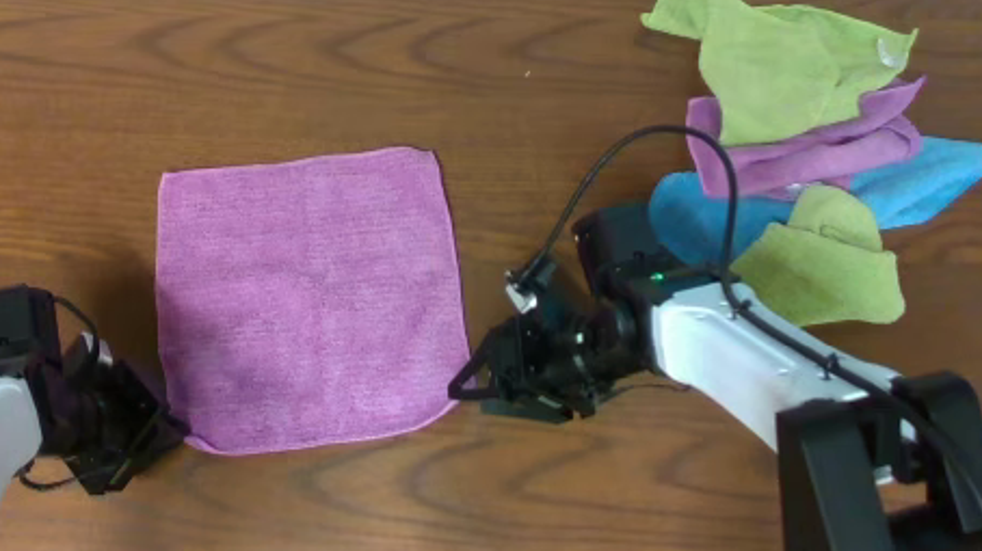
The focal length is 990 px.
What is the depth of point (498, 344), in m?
0.814
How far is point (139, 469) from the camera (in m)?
0.833
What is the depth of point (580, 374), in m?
0.780
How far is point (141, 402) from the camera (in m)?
0.808
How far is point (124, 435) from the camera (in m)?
0.800
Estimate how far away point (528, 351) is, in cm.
79.0
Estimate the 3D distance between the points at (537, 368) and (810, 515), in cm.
33.3
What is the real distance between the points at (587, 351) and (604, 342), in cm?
1.6
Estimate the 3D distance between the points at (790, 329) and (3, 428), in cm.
47.2
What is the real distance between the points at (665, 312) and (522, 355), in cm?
16.3
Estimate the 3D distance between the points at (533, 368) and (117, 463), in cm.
34.7
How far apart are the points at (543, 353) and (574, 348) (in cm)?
2.8
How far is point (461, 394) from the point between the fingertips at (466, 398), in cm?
3.2
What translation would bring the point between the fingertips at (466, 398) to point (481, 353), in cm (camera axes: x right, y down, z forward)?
1.0, -4.2, -4.1
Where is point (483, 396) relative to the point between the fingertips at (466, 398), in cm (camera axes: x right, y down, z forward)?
1.0, -0.7, -6.1
